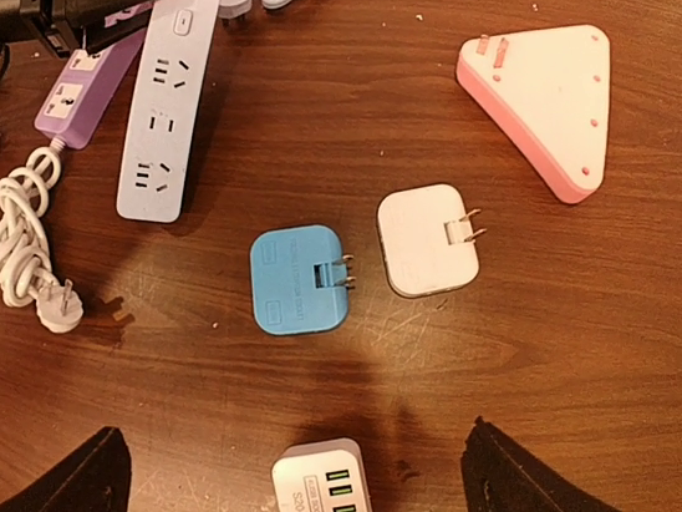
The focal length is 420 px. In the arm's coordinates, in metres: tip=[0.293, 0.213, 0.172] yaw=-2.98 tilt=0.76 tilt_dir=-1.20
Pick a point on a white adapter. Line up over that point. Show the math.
White adapter: pixel (317, 476)
Spot straight below the gripper: (348, 402)
Error right in the image ≈ -0.014 m
Error up in the image ≈ -0.039 m
Image right, in the arm's axes = (cos(yaw), sin(yaw)) = (cos(-2.98), sin(-2.98)) = (-0.987, -0.161)
Image up, in the arm's axes = (-sin(yaw), cos(yaw)) = (0.161, -0.987)
Move = error right × image right + error up × image up = -0.014 × (-0.987, -0.161) + (-0.039) × (0.161, -0.987) = (0.008, 0.041) m
Goal = tip + move = (0.293, 0.213) + (0.008, 0.041) = (0.301, 0.254) m
Length of the move = √(0.008² + 0.041²) = 0.042 m
Lined up before moving (within 0.02 m)? 0.042 ≥ 0.02, so no
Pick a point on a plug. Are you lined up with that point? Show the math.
Plug: pixel (61, 310)
Spot straight below the gripper: (348, 402)
Error right in the image ≈ -0.186 m
Error up in the image ≈ 0.056 m
Image right, in the arm's axes = (cos(yaw), sin(yaw)) = (cos(-2.98), sin(-2.98)) = (-0.987, -0.161)
Image up, in the arm's axes = (-sin(yaw), cos(yaw)) = (0.161, -0.987)
Move = error right × image right + error up × image up = -0.186 × (-0.987, -0.161) + 0.056 × (0.161, -0.987) = (0.193, -0.025) m
Goal = tip + move = (0.293, 0.213) + (0.193, -0.025) = (0.486, 0.188) m
Length of the move = √(0.193² + (-0.025)²) = 0.195 m
Lined up (within 0.02 m)? 0.195 ≥ 0.02, so no
